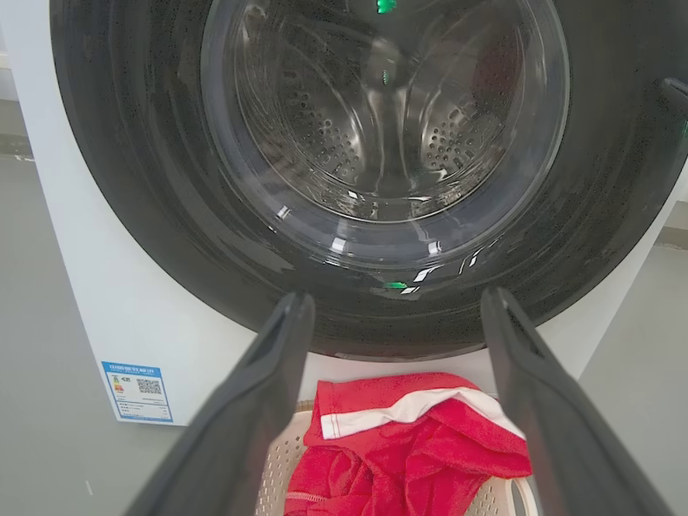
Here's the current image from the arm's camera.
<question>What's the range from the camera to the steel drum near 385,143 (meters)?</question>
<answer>0.416 m.</answer>
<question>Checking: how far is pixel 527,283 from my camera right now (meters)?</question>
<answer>0.394 m.</answer>
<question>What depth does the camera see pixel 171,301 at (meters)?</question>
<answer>0.487 m.</answer>
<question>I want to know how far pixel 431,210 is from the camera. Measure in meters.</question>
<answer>0.438 m.</answer>
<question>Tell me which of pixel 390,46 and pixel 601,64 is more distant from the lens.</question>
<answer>Pixel 390,46.</answer>
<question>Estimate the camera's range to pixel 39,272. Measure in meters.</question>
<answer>0.912 m.</answer>
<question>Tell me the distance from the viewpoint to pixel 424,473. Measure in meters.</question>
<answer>0.436 m.</answer>
